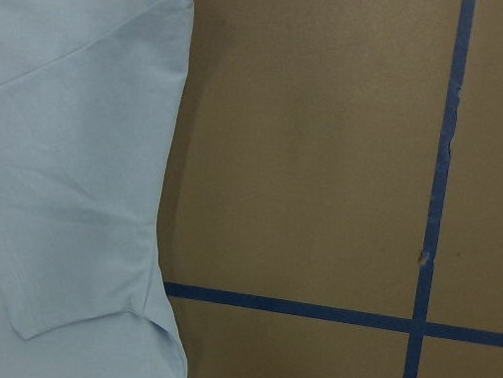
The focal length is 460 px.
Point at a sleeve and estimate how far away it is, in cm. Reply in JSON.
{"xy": [56, 154], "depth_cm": 33.9}
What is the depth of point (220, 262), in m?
0.338
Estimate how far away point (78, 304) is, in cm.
33.5
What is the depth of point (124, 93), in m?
0.341
